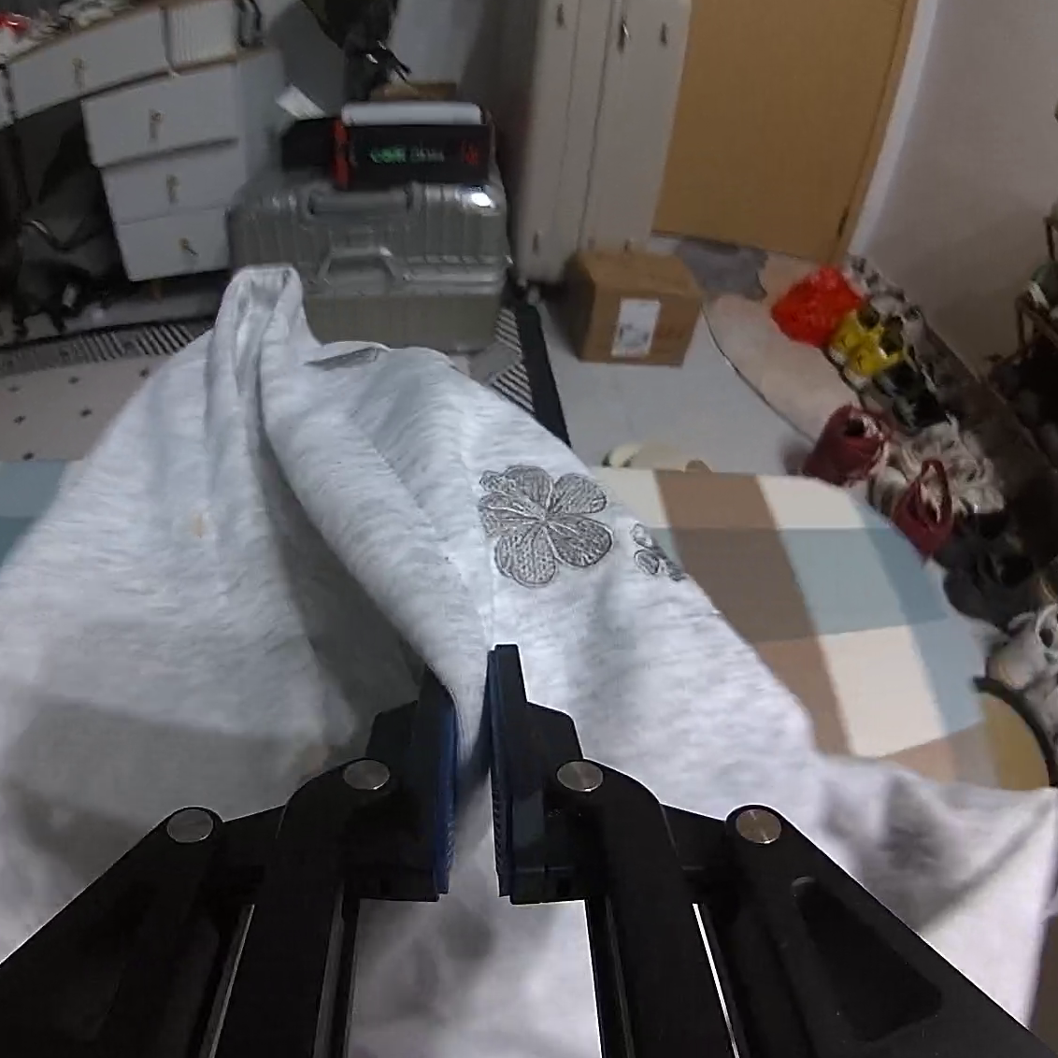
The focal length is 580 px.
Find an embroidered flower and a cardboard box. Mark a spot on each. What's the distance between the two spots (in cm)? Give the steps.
Embroidered flower: at (544, 524), depth ≈ 16.9 cm
Cardboard box: at (636, 307), depth ≈ 96.6 cm
Gap in the image plane ≈ 45.7 cm
Depth gap = 96.6 - 16.9 = 79.7 cm
Straight-line distance = √(gap in the image plane² + depth gap²) = √(45.7² + 79.7²) = 91.9 cm
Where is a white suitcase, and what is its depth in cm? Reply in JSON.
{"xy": [598, 116], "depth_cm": 82.1}
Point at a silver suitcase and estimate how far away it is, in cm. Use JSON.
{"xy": [383, 256], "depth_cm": 83.9}
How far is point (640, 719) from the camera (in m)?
0.136
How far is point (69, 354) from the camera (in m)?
1.002
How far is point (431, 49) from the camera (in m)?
1.039
